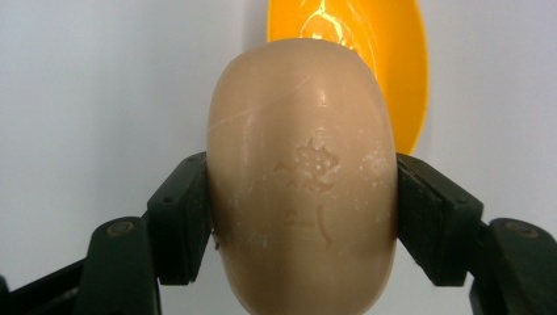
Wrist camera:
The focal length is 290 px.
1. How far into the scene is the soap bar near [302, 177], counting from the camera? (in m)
0.071 metres
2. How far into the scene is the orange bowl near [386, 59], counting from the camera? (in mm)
183 millimetres
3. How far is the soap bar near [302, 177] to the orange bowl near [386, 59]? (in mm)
146 millimetres
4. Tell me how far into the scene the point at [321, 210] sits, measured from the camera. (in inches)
2.9 inches
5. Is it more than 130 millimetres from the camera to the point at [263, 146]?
No
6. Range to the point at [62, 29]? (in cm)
18.0 centimetres
